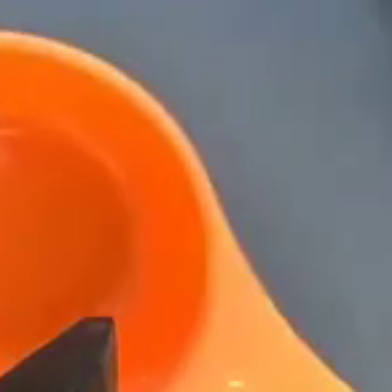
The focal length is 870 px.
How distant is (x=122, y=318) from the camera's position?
21.1 cm

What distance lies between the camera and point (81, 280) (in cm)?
21.5

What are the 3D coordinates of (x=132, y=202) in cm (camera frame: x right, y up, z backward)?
(-1.5, -0.2, -20.9)

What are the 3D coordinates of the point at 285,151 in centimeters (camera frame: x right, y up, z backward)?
(2.3, 1.1, -22.4)

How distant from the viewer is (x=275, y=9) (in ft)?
0.73

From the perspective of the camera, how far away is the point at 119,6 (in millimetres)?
216

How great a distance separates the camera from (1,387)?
83 millimetres

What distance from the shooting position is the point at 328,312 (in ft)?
0.75

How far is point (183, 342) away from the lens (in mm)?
185

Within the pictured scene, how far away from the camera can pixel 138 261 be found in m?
0.21

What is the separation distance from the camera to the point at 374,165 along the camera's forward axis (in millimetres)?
228

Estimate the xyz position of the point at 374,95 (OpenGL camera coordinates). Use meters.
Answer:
(0.046, 0.026, -0.227)
